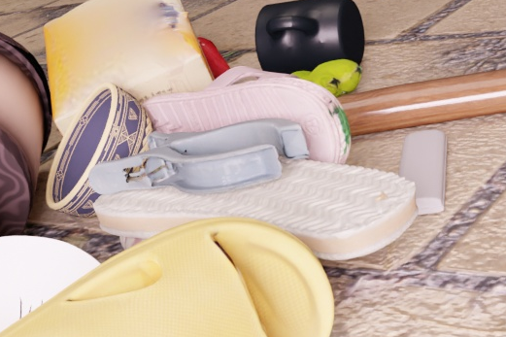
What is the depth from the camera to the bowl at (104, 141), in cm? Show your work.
Edges: (138, 100), (49, 207)
Real span parallel to the image plane ~ 11.5 cm
Span in pixels = sqrt((138 - 49)**2 + (207 - 100)**2) = 139 px
Focal length ~ 890 px
Depth = focal length * real span / span in pixels = 890 * 11.5 / 139 = 73.6 cm
